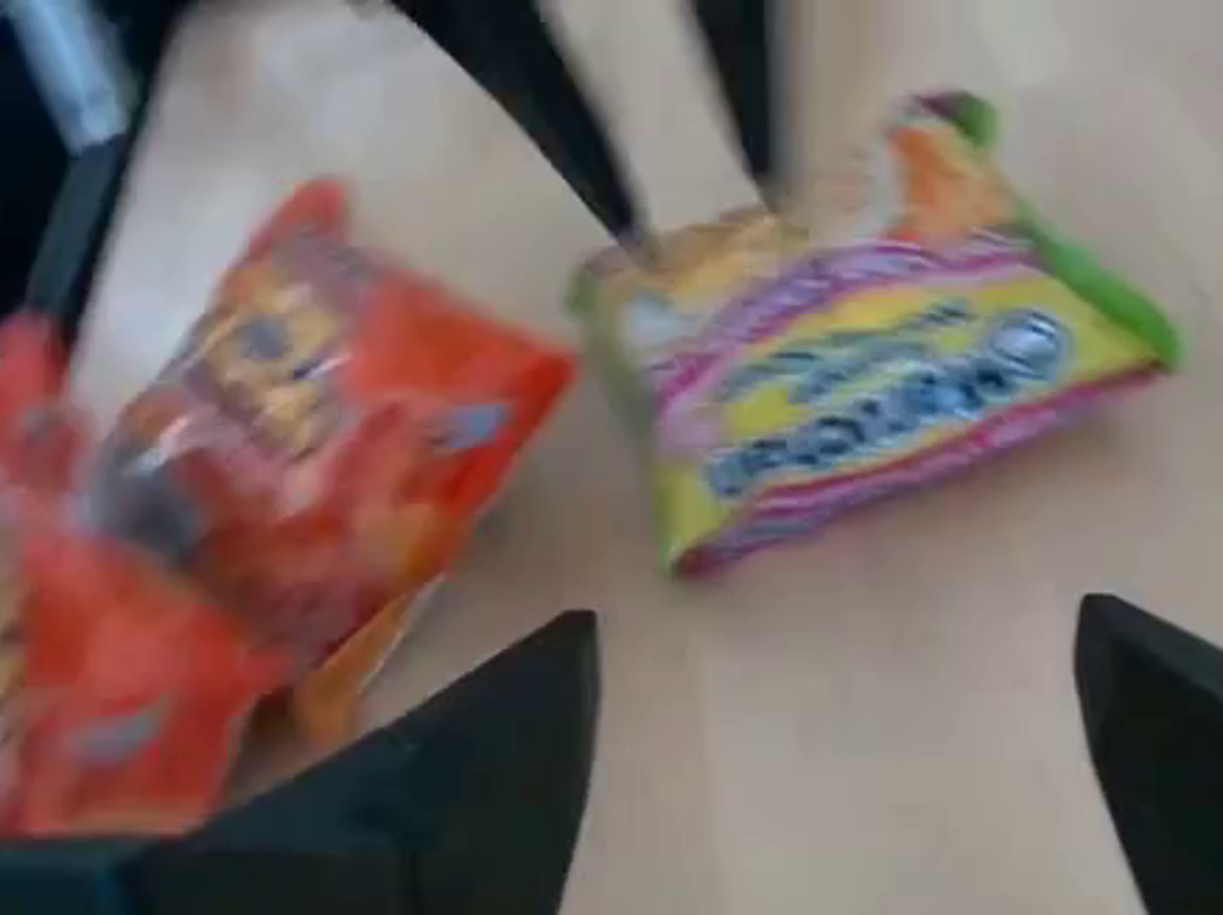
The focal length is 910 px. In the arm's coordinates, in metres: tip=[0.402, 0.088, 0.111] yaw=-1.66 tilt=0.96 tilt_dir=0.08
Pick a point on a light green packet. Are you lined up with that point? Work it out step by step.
Light green packet: pixel (871, 334)
Going straight down, the gripper lands at: (904, 851)
Offset right in the picture ≈ 0.006 m, ignoring height (the point only appears left of the landing spot because of the viewpoint)
Offset up in the picture ≈ 0.121 m
Picture right, in the arm's axes = (cos(yaw), sin(yaw)) = (cos(-1.66), sin(-1.66)) = (-0.089, -0.996)
Picture up, in the arm's axes = (-sin(yaw), cos(yaw)) = (0.996, -0.089)
Move = offset right × picture right + offset up × picture up = 0.006 × (-0.089, -0.996) + 0.121 × (0.996, -0.089) = (0.120, -0.017) m
Goal = tip + move = (0.402, 0.088) + (0.120, -0.017) = (0.522, 0.071) m
Distance to move = √(0.120² + (-0.017)²) = 0.121 m
Lined up (within 0.02 m)? 0.121 ≥ 0.02, so no
